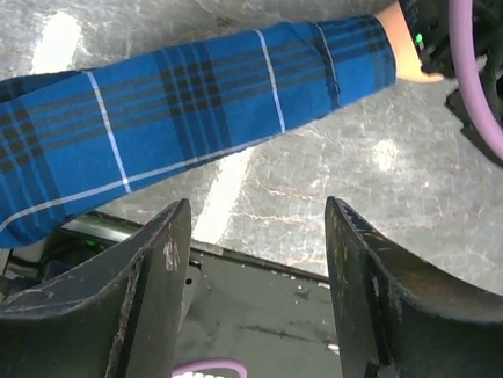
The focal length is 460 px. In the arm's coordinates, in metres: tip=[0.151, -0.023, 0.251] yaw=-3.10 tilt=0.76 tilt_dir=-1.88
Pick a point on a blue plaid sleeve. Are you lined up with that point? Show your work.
Blue plaid sleeve: at (38, 150)
Going straight down, the gripper lands at: (178, 131)
Error right in the picture ≈ -0.092 m
Error up in the picture ≈ -0.005 m
Picture right, in the arm's axes = (cos(yaw), sin(yaw)) = (cos(-3.10), sin(-3.10)) = (-0.999, -0.042)
Picture up, in the arm's axes = (-sin(yaw), cos(yaw)) = (0.042, -0.999)
Move = error right * picture right + error up * picture up = -0.092 * (-0.999, -0.042) + (-0.005) * (0.042, -0.999) = (0.092, 0.009) m
Target = tip + move = (0.151, -0.023) + (0.092, 0.009) = (0.243, -0.014) m
Distance to move = sqrt(0.092^2 + 0.009^2) = 0.092 m
Lined up (within 0.02 m)? 0.092 >= 0.02, so no
